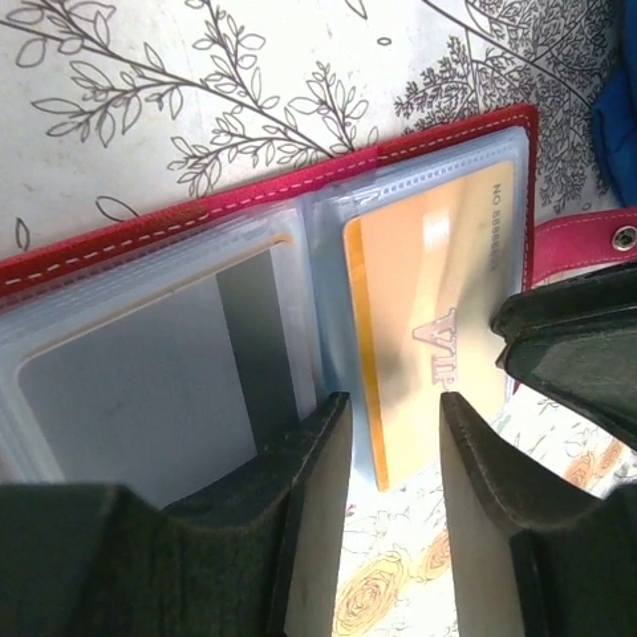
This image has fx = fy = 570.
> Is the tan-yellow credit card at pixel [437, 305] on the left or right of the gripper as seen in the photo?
right
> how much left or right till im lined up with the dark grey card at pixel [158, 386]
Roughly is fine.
left 4 centimeters
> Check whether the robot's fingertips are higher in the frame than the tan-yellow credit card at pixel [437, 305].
no
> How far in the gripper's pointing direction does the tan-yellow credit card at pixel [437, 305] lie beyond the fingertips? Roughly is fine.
2 centimeters
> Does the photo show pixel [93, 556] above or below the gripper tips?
below
